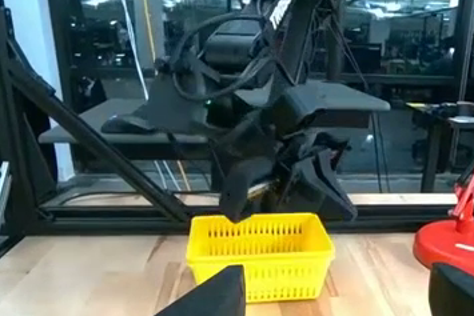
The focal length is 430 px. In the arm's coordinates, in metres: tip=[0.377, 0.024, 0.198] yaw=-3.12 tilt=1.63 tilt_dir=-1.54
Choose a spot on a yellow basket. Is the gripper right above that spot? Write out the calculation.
Yellow basket: at (274, 231)
Spot straight below the gripper: below the picture
Gap right in the picture: about -0.041 m
Gap up in the picture: about 0.389 m
Picture right, in the arm's axes = (cos(yaw), sin(yaw)) = (cos(-3.12), sin(-3.12)) = (-1.000, -0.022)
Picture up, in the arm's axes = (-sin(yaw), cos(yaw)) = (0.022, -1.000)
Move = gap right * picture right + gap up * picture up = -0.041 * (-1.000, -0.022) + 0.389 * (0.022, -1.000) = (0.050, -0.388) m
New position = tip + move = (0.377, 0.024) + (0.050, -0.388) = (0.427, -0.364) m
Distance to move = sqrt(0.050^2 + (-0.388)^2) = 0.391 m
Lined up (within 0.02 m)? 0.391 >= 0.02, so no
